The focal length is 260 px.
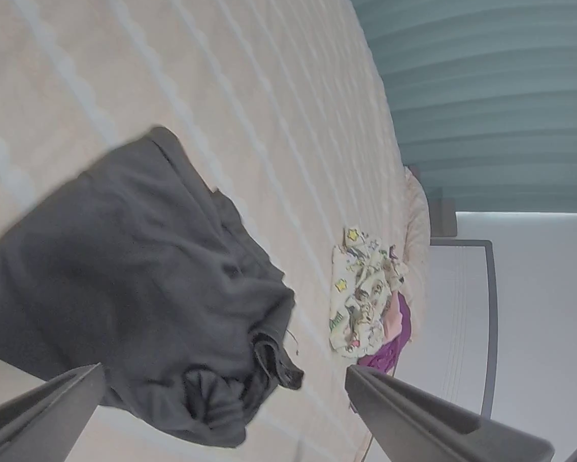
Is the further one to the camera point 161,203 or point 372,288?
point 372,288

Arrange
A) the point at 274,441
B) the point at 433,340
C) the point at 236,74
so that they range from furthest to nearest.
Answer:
the point at 433,340 > the point at 274,441 > the point at 236,74

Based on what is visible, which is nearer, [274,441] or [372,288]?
[274,441]

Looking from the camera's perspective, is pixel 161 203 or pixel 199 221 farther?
pixel 199 221

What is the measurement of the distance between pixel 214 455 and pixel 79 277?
26.1cm

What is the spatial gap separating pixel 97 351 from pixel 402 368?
4.011ft

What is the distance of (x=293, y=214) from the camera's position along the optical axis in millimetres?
367

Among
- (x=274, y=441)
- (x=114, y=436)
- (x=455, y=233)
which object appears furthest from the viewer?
(x=455, y=233)

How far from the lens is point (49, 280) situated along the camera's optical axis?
10.6 cm

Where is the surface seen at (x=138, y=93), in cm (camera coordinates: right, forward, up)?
(-11.5, 17.6, 11.4)

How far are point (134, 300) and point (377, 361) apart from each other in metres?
0.64

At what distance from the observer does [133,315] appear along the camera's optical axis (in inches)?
5.89

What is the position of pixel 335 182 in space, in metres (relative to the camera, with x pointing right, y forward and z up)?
(0.090, 0.504, 0.092)

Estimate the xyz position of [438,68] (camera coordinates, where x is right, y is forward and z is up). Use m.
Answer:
(0.808, 1.192, 0.818)

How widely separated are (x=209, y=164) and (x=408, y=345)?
1.23 m

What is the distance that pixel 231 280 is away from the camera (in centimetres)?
22.1

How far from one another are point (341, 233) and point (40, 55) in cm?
50.7

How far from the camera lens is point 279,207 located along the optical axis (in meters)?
0.34

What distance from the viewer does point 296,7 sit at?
435 mm

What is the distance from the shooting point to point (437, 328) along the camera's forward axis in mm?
1128

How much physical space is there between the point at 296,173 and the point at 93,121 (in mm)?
278

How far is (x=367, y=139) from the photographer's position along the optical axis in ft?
2.41

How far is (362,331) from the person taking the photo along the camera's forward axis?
0.48m
